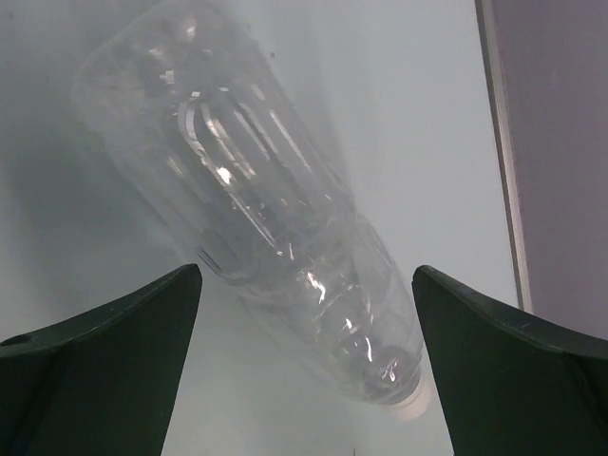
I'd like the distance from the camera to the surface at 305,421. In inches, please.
approximately 8.4 inches

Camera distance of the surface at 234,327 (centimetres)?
approximately 18.7 centimetres

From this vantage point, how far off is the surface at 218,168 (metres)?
approximately 0.161 metres

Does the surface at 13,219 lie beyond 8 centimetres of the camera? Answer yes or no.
yes

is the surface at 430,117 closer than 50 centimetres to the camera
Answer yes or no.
yes

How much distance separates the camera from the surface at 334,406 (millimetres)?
approximately 221 millimetres

